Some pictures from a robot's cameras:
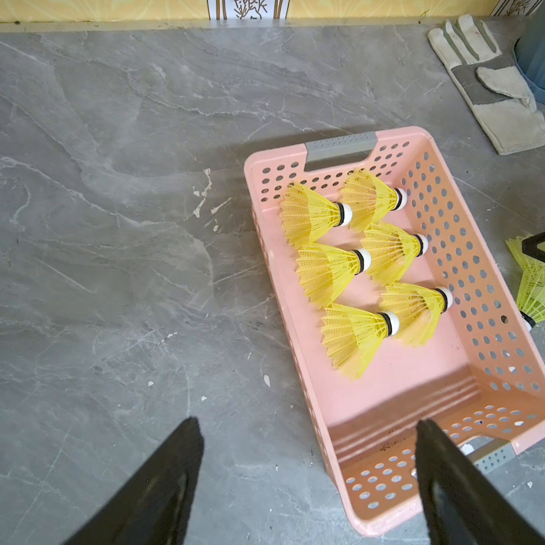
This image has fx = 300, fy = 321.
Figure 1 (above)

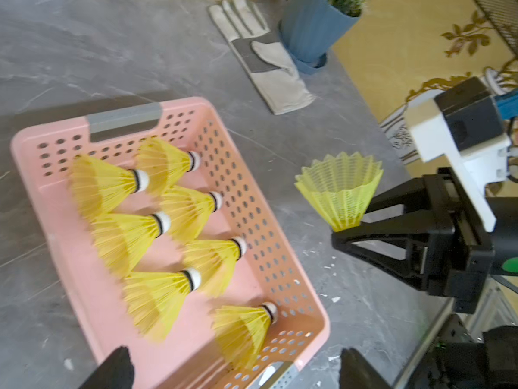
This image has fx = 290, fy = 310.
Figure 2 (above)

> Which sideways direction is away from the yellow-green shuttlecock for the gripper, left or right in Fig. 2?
right
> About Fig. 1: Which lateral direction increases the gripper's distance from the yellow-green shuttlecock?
left
